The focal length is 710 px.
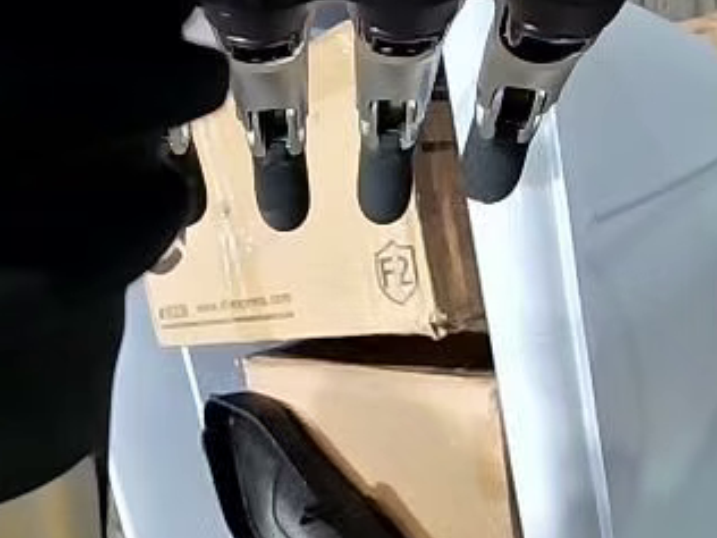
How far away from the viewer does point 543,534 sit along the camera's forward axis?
245 millimetres

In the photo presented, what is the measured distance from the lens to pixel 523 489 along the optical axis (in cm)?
24.7

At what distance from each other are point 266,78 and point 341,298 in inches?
8.72

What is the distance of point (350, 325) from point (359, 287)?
0.074 ft

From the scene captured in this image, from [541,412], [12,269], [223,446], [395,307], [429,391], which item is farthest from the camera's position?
[223,446]

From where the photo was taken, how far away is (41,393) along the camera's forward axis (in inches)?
2.44

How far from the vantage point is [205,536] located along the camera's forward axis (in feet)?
1.79

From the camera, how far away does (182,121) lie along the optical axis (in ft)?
0.21

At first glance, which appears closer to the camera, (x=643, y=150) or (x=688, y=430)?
(x=643, y=150)

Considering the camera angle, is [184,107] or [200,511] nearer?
[184,107]

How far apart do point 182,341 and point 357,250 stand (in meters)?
0.18

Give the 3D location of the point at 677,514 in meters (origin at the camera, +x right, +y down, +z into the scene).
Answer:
(0.162, 0.125, 0.357)

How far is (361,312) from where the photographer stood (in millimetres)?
346

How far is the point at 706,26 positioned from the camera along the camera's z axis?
0.44 metres

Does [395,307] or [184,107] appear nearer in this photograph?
[184,107]

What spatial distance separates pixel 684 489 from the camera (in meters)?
0.36

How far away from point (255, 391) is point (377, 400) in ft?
0.41

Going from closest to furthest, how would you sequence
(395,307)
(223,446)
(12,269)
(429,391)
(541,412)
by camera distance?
(12,269), (541,412), (395,307), (429,391), (223,446)

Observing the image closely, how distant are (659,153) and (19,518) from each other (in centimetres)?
34.6

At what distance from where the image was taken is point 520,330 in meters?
0.24

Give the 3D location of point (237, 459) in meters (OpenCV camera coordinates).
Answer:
(-0.088, 0.138, 0.503)

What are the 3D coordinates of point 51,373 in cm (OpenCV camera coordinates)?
(-2.7, 0.9, 6.2)

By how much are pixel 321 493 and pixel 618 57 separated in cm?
28.0
